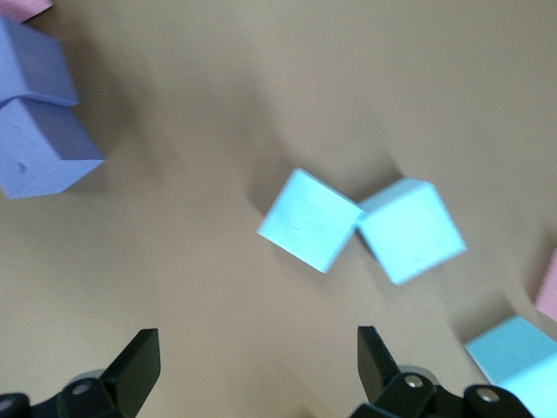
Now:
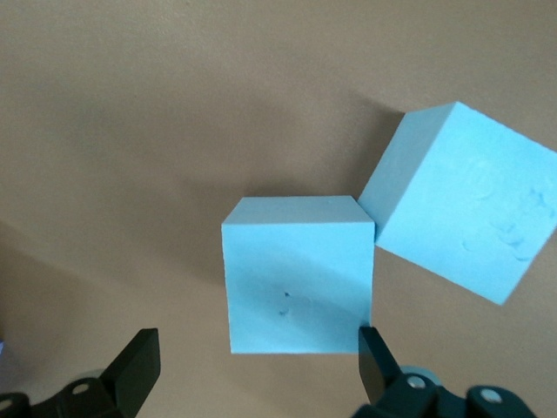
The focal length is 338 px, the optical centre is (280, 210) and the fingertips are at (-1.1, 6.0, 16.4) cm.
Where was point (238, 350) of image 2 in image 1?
[259, 233]
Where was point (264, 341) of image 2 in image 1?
[275, 237]
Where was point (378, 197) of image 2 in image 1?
[369, 204]
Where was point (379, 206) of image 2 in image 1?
[367, 207]
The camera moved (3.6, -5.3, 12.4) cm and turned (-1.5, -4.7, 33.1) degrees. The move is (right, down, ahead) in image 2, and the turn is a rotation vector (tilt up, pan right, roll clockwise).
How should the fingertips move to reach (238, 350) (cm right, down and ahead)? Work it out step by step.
Match in image 1: (259, 233)
Lens distortion: small
Without the rotation = (259, 233) rotated by (1.5, 4.7, -33.1) degrees = (299, 225)
Shift in y = 225 - 350 = -125 px
Pixels from centre = 225 - 210 = 15 px
Depth = (focal length * move down - pixels from centre * move ahead) / shift = (338 * (-5.3) - 15 * 12.4) / (-125) = (-1791.4 - 186) / (-125) = -1977.4 / (-125) = 15.8 cm
Right of the camera = (x - centre x) * depth / focal length = (238 - 280) * 15.8 / 338 = -2.0 cm
Down from the camera = (y - centre y) * depth / focal length = (350 - 210) * 15.8 / 338 = 6.5 cm
Offset = (right, down, depth) - fingertips = (-2.0, 6.5, 15.8) - (-1.1, 6.0, 16.4) = (-0.9, 0.5, -0.6) cm
If I closed now, would that point be between the fingertips? yes
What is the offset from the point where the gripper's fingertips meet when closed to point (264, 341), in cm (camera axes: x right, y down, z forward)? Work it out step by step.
Match in image 1: (275, 237)
Lens distortion: small
Without the rotation = (275, 237) rotated by (1.5, 4.7, -33.1) degrees = (314, 219)
Shift in y = 219 - 341 = -122 px
Pixels from centre = 219 - 210 = 9 px
Depth = (focal length * move down - pixels from centre * move ahead) / shift = (338 * (-5.3) - 9 * 12.4) / (-122) = (-1791.4 - 111.6) / (-122) = -1903 / (-122) = 15.6 cm
Right of the camera = (x - centre x) * depth / focal length = (264 - 280) * 15.6 / 338 = -0.7 cm
Down from the camera = (y - centre y) * depth / focal length = (341 - 210) * 15.6 / 338 = 6.0 cm
Offset = (right, down, depth) - fingertips = (-0.7, 6.0, 15.6) - (-1.1, 6.0, 16.4) = (0.4, 0.0, -0.8) cm
If I closed now, would that point be between the fingertips? yes
